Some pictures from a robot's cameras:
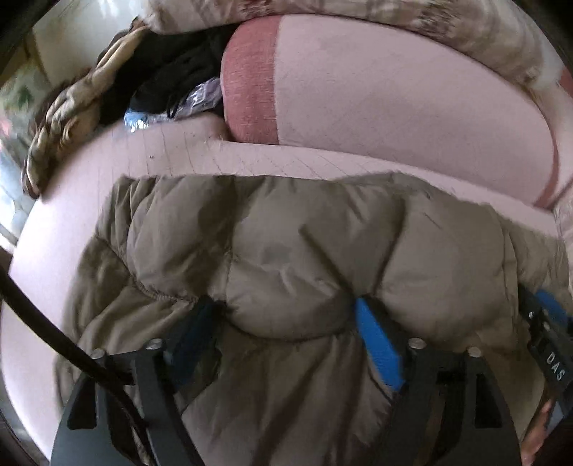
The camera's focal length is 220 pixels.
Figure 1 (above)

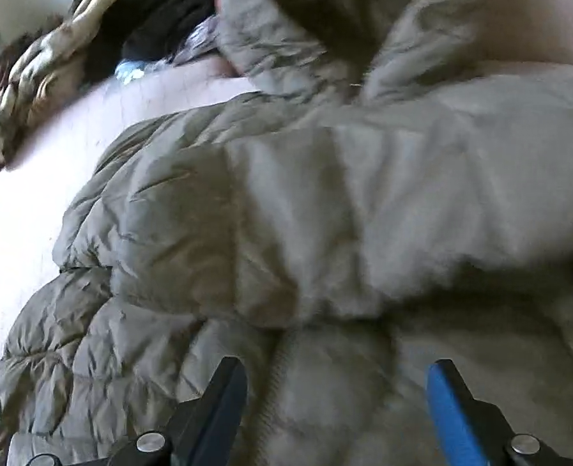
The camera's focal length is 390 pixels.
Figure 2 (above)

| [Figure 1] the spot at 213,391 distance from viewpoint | 8 centimetres |
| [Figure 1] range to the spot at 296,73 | 24 centimetres |
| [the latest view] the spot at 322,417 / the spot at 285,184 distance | 12 centimetres |
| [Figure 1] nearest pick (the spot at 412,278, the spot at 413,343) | the spot at 413,343 |
